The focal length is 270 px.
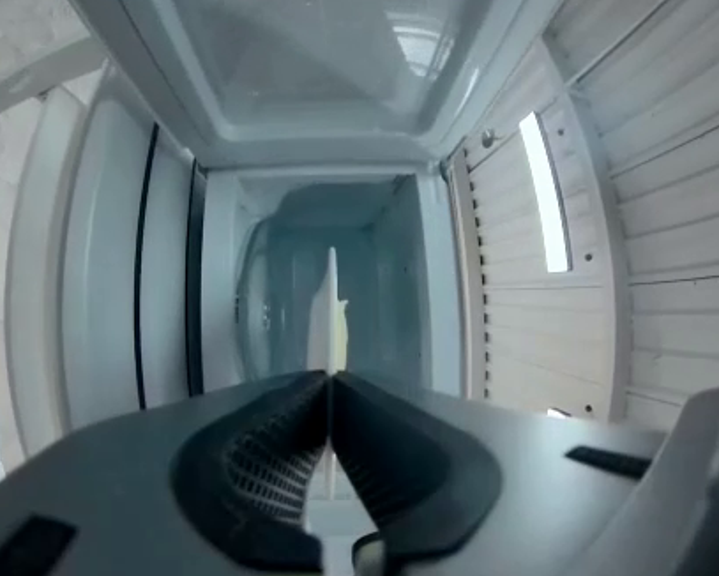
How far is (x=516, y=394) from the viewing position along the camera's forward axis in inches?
100.47

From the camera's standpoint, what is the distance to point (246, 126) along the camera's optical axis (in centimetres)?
15.3

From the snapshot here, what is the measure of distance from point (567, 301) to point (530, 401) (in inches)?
42.18

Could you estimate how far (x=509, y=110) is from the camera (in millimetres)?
2081

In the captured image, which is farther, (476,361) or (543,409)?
(476,361)

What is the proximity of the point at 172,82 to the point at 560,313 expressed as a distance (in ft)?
8.455

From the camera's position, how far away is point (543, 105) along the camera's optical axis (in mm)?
1689

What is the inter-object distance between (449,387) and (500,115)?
3.006 m

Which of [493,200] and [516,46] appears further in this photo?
[493,200]

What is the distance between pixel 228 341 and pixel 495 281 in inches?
121.53

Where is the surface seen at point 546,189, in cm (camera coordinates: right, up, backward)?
(128.1, 60.7, -155.3)

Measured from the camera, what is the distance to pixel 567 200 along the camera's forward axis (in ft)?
5.694

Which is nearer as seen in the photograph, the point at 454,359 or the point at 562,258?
the point at 454,359

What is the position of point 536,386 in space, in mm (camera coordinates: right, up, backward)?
(1636, -945, -2279)

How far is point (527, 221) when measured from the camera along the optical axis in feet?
7.302

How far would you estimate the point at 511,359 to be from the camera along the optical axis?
265.2 centimetres

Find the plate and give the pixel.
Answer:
(333, 304)

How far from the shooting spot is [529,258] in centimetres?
228.2
